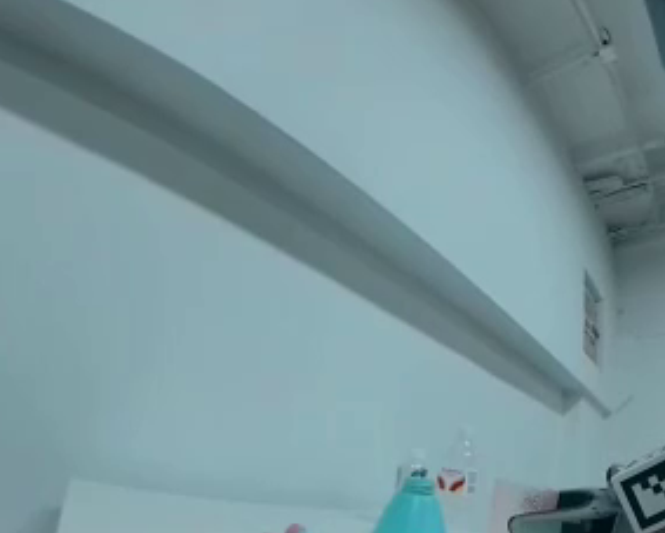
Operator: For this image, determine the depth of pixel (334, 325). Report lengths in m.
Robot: 0.913 metres
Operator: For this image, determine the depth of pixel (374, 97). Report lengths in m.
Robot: 0.995 metres
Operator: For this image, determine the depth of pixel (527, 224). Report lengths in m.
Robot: 1.468 metres
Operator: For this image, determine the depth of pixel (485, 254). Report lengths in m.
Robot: 1.158 metres
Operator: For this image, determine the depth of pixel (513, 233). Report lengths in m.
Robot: 1.347 metres
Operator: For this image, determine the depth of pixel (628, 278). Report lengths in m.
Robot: 2.507 metres
